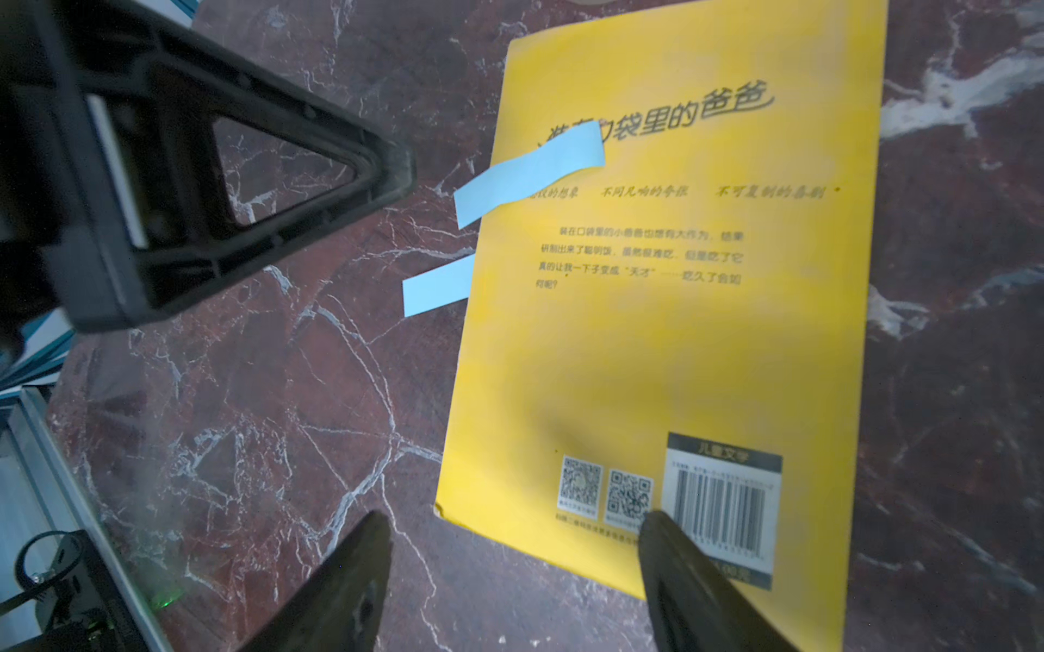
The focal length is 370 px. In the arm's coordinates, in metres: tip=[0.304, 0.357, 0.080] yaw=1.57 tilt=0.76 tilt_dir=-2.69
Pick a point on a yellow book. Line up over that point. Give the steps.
Yellow book: at (661, 347)
Where the gripper would land: (564, 489)
Offset right in the image ≈ 0.037 m
Offset up in the image ≈ 0.049 m
Image right, in the arm's axes = (cos(yaw), sin(yaw)) = (cos(1.57), sin(1.57)) = (0.001, 1.000)
Image up, in the arm's axes = (-sin(yaw), cos(yaw)) = (-1.000, 0.001)
Move = offset right * image right + offset up * image up = 0.037 * (0.001, 1.000) + 0.049 * (-1.000, 0.001) = (-0.049, 0.037) m
New position = tip + move = (0.304, 0.357) + (-0.049, 0.037) = (0.255, 0.394) m
Distance to move = sqrt((-0.049)^2 + 0.037^2) = 0.061 m
Lined up before moving (within 0.02 m)? 0.061 >= 0.02, so no
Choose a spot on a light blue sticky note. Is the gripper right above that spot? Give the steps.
Light blue sticky note: at (574, 150)
Where the gripper would land: (564, 489)
Offset right in the image ≈ 0.009 m
Offset up in the image ≈ 0.128 m
Image right, in the arm's axes = (cos(yaw), sin(yaw)) = (cos(1.57), sin(1.57)) = (0.001, 1.000)
Image up, in the arm's axes = (-sin(yaw), cos(yaw)) = (-1.000, 0.001)
Move = offset right * image right + offset up * image up = 0.009 * (0.001, 1.000) + 0.128 * (-1.000, 0.001) = (-0.128, 0.009) m
New position = tip + move = (0.304, 0.357) + (-0.128, 0.009) = (0.176, 0.366) m
Distance to move = sqrt((-0.128)^2 + 0.009^2) = 0.128 m
Lined up (within 0.02 m)? 0.128 >= 0.02, so no
